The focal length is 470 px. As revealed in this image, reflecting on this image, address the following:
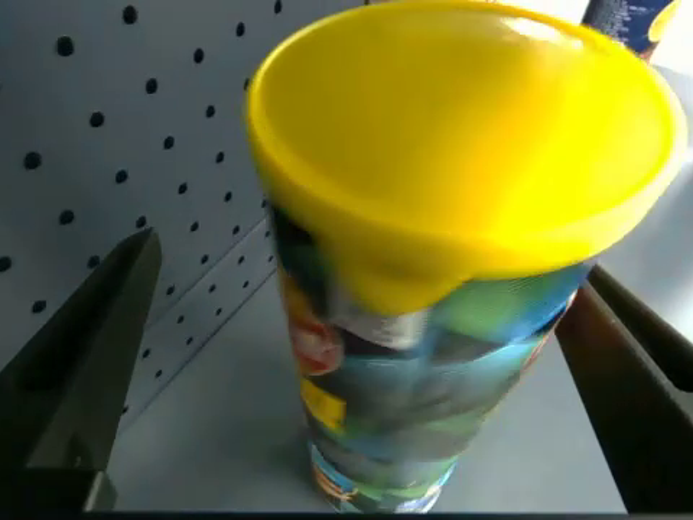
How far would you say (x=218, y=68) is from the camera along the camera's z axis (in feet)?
0.680

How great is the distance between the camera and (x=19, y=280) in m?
0.169

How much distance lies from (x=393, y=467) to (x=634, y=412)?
2.66 inches

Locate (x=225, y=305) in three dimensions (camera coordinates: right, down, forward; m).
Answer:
(-0.075, 0.028, 0.289)

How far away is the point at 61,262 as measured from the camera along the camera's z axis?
18.1 centimetres

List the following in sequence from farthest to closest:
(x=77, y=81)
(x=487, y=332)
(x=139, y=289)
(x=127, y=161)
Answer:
(x=127, y=161) > (x=77, y=81) > (x=139, y=289) > (x=487, y=332)

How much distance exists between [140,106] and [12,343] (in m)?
0.106

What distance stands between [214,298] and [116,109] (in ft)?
0.423

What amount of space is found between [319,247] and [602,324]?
6.1 centimetres

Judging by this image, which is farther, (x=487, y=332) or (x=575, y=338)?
(x=575, y=338)

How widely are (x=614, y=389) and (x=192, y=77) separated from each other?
186 millimetres

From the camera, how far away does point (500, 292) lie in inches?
2.88

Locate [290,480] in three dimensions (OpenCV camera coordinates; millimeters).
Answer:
(-28, 110, 234)

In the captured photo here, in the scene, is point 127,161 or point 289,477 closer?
point 127,161

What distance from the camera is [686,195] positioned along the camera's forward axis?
1.244 feet

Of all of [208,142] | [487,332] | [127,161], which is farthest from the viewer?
[208,142]

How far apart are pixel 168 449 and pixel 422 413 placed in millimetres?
187

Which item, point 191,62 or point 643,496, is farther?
point 191,62

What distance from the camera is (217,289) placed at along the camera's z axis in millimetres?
274

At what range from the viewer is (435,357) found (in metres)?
0.087

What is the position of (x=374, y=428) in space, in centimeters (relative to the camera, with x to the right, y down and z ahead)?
(0.7, 4.1, 11.5)

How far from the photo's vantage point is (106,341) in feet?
0.289

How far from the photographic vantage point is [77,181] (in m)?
0.172
